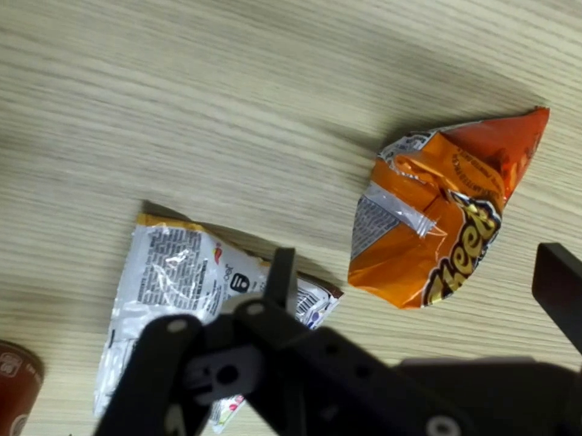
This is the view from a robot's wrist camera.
To fit around the orange snack bag at <448, 171>, the fingers should spread seven centimetres.
From the viewpoint of this photo, the orange snack bag at <448, 171> is nineteen centimetres away.
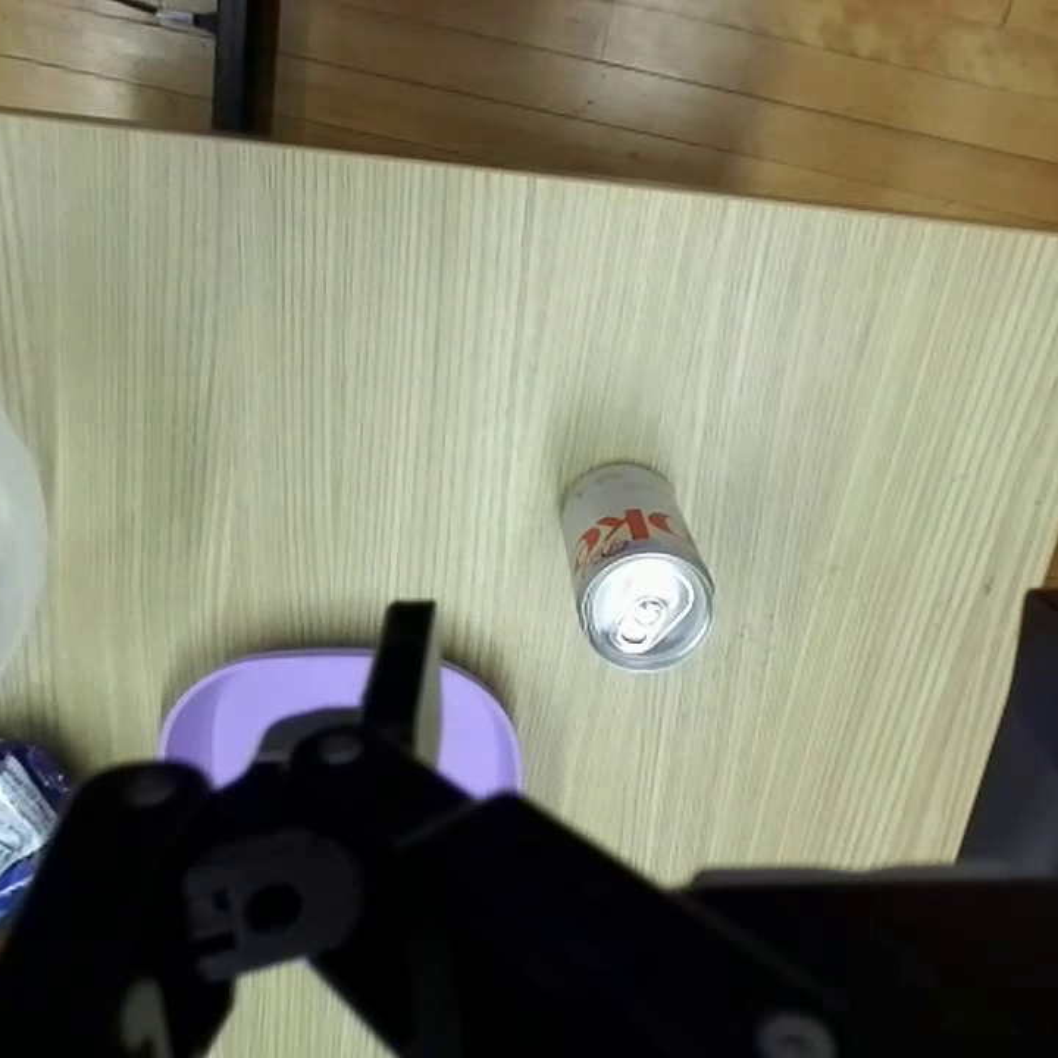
To fit around the silver cola can at <638, 570>, the fingers should spread five centimetres.
From the viewpoint of this photo, the purple plate at <265, 688> is fifty-six centimetres away.
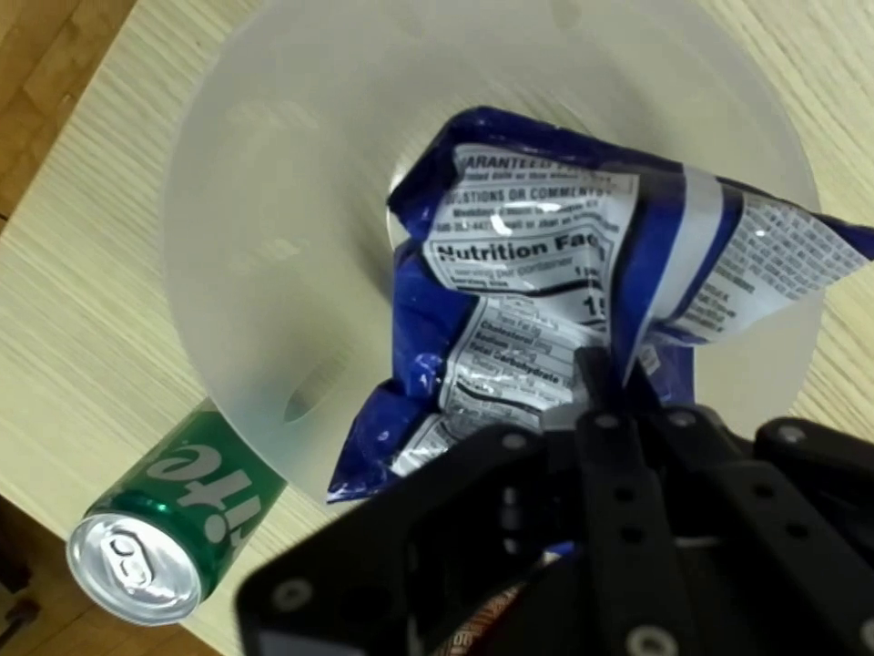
To fit around the soda can at <162, 534>, the fingers should spread five centimetres.
From the viewpoint of this photo, the blue-and-white foil snack bag at <623, 276> is fifteen centimetres away.
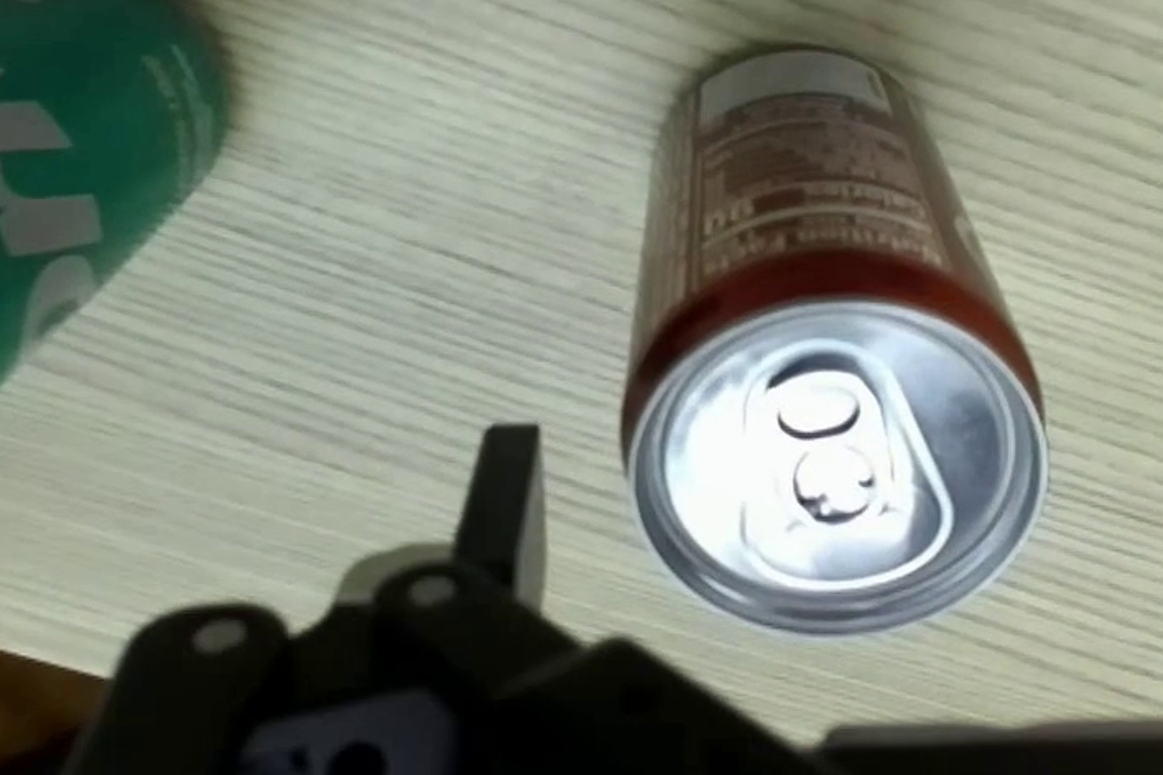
To fit around the red can at <831, 399>, the fingers should spread five centimetres.
From the viewpoint of this photo, the red can at <831, 399> is fifteen centimetres away.
